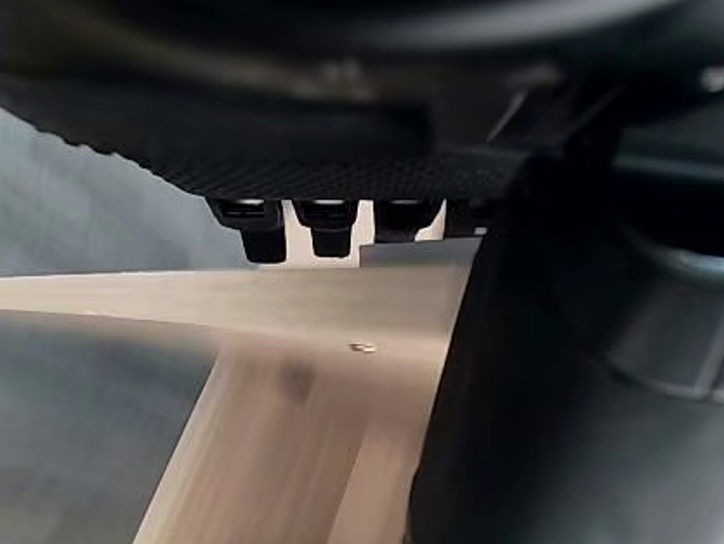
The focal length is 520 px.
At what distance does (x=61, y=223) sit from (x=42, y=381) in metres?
0.20

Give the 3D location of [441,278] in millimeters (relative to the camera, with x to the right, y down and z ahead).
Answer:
(19, 2, 125)

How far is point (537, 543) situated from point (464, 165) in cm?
4.4

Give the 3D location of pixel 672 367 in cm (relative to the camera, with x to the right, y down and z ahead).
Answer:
(2.8, 0.9, 4.7)

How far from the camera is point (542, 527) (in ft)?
0.17

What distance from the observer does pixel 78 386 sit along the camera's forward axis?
0.68 m

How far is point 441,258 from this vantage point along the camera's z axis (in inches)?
5.26

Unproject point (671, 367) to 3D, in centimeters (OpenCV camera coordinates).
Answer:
(2.8, 0.9, 4.7)

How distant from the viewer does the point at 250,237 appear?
5.77 inches

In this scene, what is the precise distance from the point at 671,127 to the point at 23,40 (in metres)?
0.06

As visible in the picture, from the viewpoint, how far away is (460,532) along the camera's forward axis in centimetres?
5.9

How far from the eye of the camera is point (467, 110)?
52 millimetres

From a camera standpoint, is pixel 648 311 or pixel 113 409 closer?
pixel 648 311

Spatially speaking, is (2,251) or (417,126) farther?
(2,251)

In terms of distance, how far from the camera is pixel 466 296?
0.211 ft

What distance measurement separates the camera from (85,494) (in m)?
0.67

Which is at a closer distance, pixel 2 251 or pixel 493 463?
pixel 493 463

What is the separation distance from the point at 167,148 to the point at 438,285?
3.05 inches

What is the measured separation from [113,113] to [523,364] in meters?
0.05

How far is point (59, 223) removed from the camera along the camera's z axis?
67.7cm
